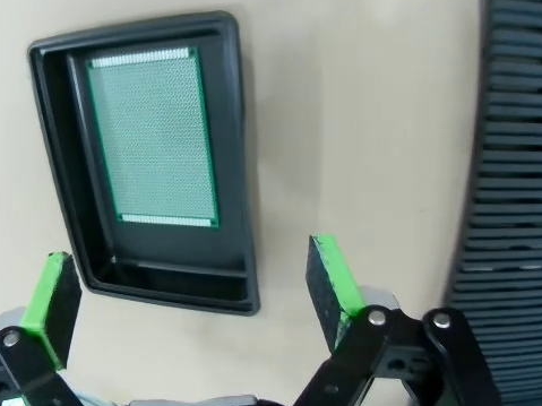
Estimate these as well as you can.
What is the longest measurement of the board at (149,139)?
0.12 m

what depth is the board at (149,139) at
0.27 m

